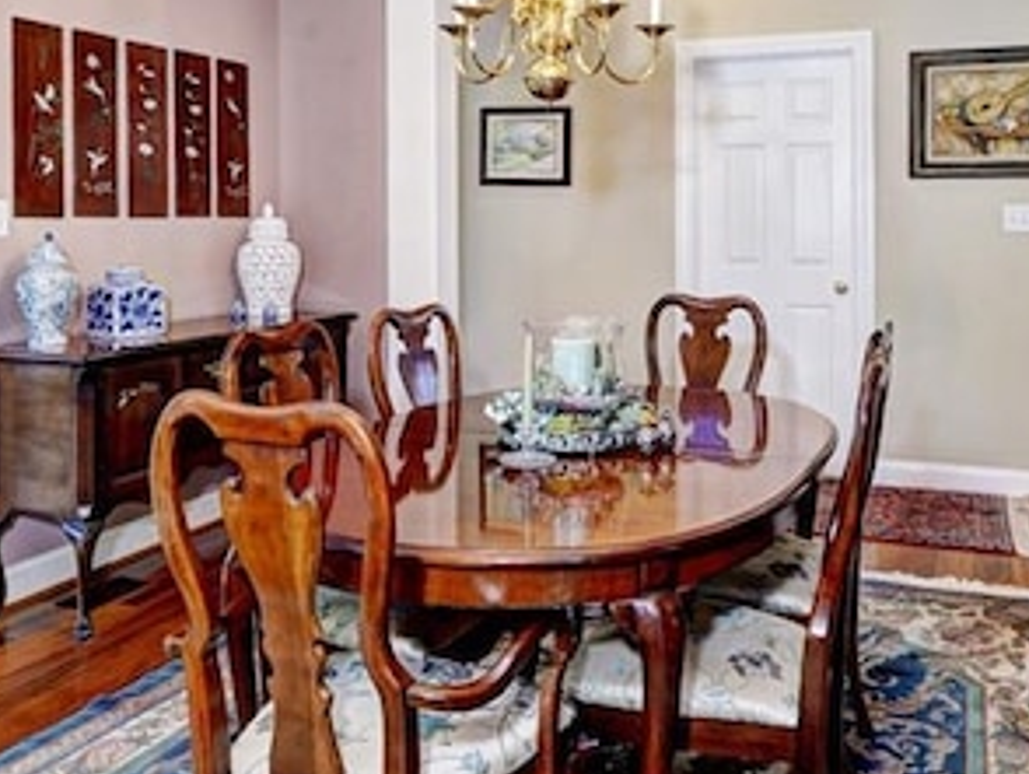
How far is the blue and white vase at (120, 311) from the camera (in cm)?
384.6
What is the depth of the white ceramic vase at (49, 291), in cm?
364.6
